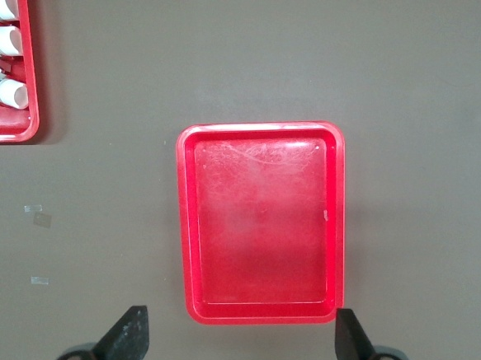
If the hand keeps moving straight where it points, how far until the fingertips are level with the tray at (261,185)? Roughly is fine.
0.38 m or so.
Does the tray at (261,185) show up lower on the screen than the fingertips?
No.
